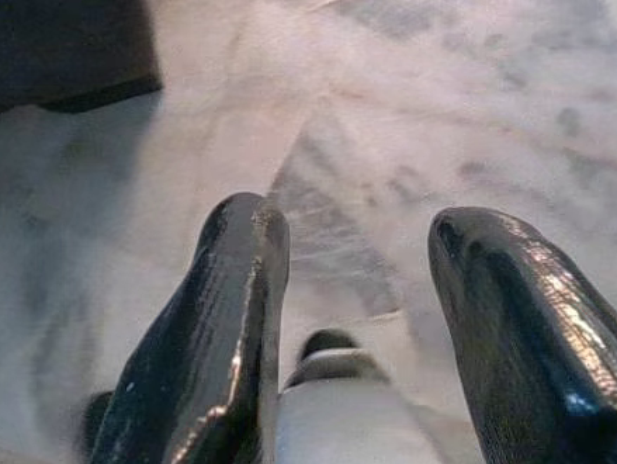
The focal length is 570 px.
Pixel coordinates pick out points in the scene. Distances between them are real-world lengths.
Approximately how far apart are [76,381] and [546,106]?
1.994 ft

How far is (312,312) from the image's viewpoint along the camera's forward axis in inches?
24.79

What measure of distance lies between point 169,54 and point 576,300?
0.670m

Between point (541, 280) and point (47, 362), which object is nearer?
point (541, 280)

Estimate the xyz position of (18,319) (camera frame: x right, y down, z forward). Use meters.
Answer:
(-0.340, 0.103, 0.659)

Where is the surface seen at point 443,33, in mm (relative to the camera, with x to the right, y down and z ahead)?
(155, -229, 643)

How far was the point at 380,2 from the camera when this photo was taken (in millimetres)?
652

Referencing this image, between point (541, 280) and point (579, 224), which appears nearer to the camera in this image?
point (541, 280)

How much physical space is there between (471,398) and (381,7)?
2.081ft

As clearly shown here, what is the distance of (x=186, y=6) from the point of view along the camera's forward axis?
2.201 feet

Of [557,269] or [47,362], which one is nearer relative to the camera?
[557,269]

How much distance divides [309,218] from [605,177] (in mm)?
322

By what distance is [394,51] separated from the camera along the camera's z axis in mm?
645

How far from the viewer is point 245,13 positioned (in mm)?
663

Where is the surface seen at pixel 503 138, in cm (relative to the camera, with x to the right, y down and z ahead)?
(21.5, -10.4, 63.0)

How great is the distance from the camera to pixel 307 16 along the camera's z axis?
0.657 meters

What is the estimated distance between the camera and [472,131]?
632mm

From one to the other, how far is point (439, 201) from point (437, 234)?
0.542m

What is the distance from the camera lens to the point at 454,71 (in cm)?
63.8

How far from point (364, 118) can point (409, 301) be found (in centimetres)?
20.9

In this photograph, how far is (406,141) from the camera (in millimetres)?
636
